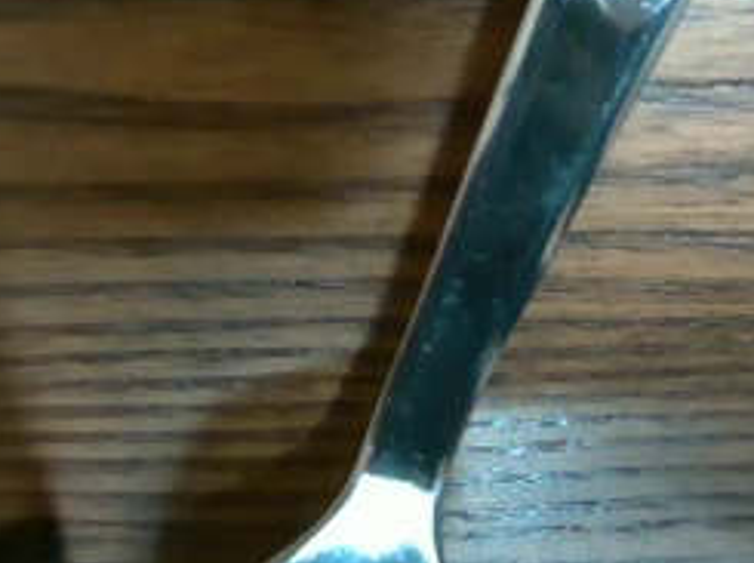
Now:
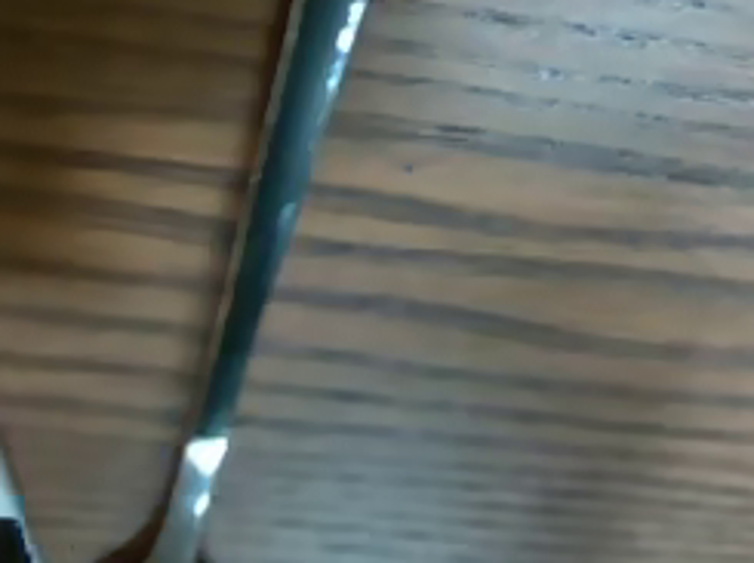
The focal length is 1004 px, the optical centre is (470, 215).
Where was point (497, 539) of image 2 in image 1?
[150, 434]
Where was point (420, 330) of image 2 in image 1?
out of view
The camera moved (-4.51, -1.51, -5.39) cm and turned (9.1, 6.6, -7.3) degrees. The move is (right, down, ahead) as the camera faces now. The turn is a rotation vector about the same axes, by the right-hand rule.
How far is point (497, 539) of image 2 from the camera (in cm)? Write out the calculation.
In image 1: (150, 434)
Lens distortion: small
With the camera's turn undone = (150, 434) rotated by (-9.1, -6.6, 7.3) degrees = (-41, 568)
Parallax in x = -41 − 497 = -538 px
Pixels from centre = -41 − 470 = -511 px
Depth = (focal length × move right − pixels from centre × move ahead) ÷ parallax = (1004 × (-4.51) − (-511) × (-5.39)) ÷ (-538) = (-4528.04 − 2754.29) ÷ (-538) = -7282.33 ÷ (-538) = 13.5 cm
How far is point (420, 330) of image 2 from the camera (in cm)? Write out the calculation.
In image 1: out of view, so can't triangulate
Estimated depth ≈ 12.6 cm
